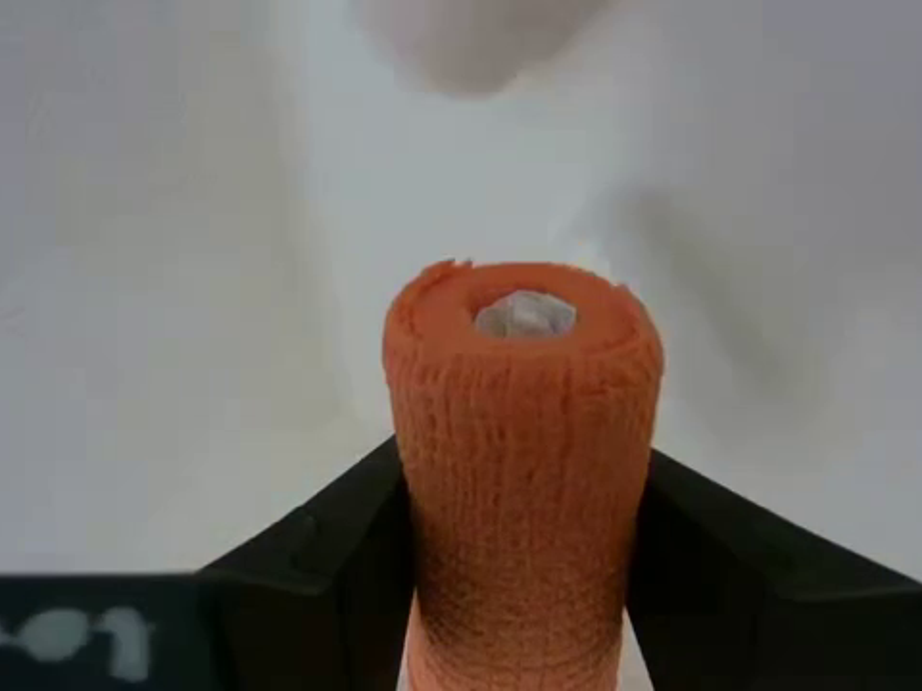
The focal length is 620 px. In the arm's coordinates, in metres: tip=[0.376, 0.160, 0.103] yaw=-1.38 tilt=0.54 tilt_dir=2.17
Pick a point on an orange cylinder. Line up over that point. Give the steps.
Orange cylinder: at (525, 442)
Spot straight below the gripper: (516, 459)
Error right in the image ≈ 0.011 m
Error up in the image ≈ 0.025 m
Image right, in the arm's axes = (cos(yaw), sin(yaw)) = (cos(-1.38), sin(-1.38)) = (0.190, -0.982)
Image up, in the arm's axes = (-sin(yaw), cos(yaw)) = (0.982, 0.190)
Move = error right × image right + error up × image up = 0.011 × (0.190, -0.982) + 0.025 × (0.982, 0.190) = (0.027, -0.006) m
Target = tip + move = (0.376, 0.160) + (0.027, -0.006) = (0.403, 0.154) m
Distance to move = √(0.027² + (-0.006)²) = 0.028 m
Lined up before the move (within 0.02 m)? 0.028 ≥ 0.02, so no
